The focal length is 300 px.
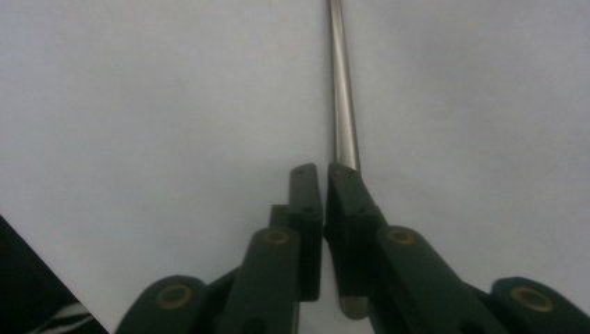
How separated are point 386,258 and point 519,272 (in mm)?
95

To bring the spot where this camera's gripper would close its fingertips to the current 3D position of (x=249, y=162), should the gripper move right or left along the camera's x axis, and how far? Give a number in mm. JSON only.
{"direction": "left", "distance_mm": 26}

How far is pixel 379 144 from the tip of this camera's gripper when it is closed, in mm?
30

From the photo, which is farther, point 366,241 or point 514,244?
point 514,244

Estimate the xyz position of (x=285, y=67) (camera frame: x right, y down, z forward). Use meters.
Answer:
(-0.003, -0.039, 0.117)

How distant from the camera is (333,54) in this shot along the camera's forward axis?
0.380 ft

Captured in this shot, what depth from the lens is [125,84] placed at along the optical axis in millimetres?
118

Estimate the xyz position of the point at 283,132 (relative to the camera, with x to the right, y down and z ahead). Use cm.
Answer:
(-0.4, -1.3, 11.9)

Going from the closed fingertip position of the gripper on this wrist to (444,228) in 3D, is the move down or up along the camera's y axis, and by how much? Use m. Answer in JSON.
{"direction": "down", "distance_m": 0.018}

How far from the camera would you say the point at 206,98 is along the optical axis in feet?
0.388

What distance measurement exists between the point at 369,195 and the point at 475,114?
6.8 centimetres

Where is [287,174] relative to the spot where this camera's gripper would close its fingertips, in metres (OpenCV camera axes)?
(-0.012, -0.004, 0.008)

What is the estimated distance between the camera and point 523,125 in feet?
0.384

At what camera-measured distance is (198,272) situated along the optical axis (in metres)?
0.124

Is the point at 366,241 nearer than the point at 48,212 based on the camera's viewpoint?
Yes

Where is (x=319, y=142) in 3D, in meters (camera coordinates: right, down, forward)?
(0.010, -0.010, 0.119)

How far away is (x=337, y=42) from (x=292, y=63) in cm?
1.9

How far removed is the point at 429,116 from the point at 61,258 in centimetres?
16.0

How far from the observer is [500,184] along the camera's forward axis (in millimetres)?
119

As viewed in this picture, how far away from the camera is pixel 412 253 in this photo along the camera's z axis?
0.063 metres

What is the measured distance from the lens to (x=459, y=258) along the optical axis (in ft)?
0.397

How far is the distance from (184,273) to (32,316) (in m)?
0.067

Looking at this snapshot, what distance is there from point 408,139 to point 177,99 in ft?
0.301

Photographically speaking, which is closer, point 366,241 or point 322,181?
point 366,241

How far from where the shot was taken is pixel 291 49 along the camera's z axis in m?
0.116
